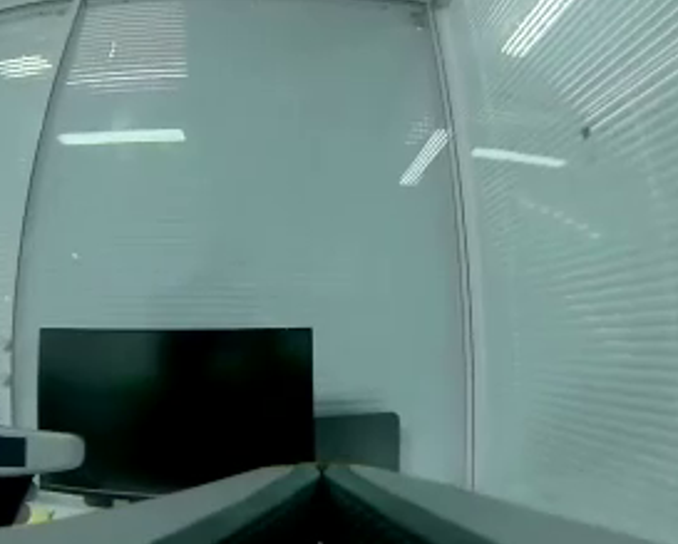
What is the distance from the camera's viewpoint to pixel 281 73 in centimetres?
106.2

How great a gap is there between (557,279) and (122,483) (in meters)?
0.989

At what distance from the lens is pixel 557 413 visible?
26.60 inches

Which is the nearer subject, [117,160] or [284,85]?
[117,160]

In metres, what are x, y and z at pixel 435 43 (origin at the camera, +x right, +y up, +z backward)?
(0.334, 0.778, -1.159)

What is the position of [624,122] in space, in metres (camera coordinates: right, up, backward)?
(0.476, 0.250, -0.524)

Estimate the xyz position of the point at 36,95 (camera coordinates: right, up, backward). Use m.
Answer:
(-0.941, 0.567, -0.914)

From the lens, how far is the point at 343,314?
38.21 inches

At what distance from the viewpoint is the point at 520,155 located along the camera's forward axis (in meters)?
0.812

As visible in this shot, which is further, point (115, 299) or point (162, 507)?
point (115, 299)

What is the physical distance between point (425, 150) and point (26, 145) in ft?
3.956

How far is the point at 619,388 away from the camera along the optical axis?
0.534 metres

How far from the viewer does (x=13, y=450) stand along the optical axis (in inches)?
6.51

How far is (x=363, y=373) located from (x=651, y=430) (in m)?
0.649

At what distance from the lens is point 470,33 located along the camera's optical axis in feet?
3.206

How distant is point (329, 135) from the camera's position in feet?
3.443

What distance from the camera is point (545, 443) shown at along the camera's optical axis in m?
0.699

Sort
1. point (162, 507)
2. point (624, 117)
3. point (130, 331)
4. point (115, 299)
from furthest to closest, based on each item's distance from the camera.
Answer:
point (115, 299) → point (130, 331) → point (624, 117) → point (162, 507)

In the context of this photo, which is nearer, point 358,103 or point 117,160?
point 117,160

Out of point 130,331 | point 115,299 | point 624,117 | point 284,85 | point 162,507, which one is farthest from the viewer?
point 284,85

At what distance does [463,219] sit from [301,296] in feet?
1.680

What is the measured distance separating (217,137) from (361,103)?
17.30 inches

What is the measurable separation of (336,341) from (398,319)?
178 mm
